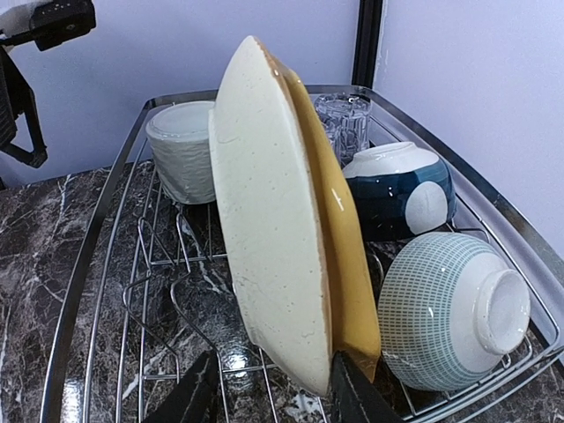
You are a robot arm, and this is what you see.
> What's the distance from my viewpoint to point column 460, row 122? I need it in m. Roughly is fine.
0.33
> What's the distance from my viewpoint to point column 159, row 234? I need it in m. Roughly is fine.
0.32
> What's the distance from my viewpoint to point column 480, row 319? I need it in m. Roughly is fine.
0.12
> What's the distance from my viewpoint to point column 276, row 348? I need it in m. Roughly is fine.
0.10
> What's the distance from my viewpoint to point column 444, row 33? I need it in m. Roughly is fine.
0.31
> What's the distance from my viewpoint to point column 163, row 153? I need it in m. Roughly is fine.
0.27
